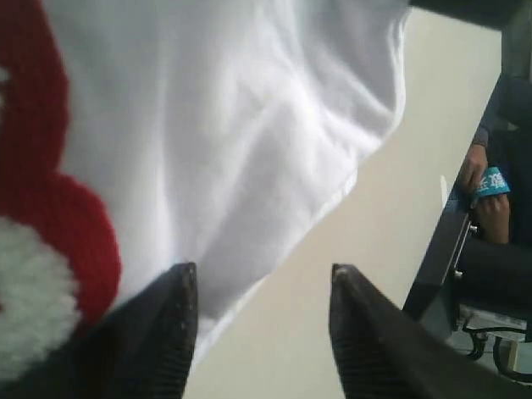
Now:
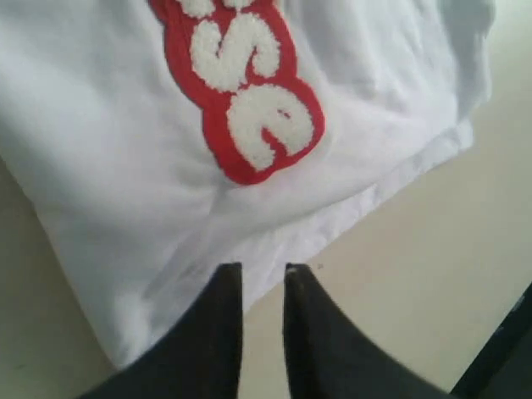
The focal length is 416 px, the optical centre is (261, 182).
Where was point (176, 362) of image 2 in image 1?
on the gripper
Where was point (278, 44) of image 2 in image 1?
out of view
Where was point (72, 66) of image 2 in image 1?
out of view
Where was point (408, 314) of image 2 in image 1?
out of view
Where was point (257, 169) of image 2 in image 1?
out of view
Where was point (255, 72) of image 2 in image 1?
out of view
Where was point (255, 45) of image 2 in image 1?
out of view
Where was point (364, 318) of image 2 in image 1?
out of view
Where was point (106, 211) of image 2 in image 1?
out of view
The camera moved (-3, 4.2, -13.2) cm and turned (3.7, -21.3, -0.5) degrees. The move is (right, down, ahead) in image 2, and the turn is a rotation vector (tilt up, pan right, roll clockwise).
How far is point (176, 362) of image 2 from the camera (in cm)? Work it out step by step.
Match in image 1: it moves with the camera, so can't triangulate
Depth ≈ 7.0 cm
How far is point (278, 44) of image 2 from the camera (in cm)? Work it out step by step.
Match in image 1: out of view, so can't triangulate
Depth ≈ 20.8 cm
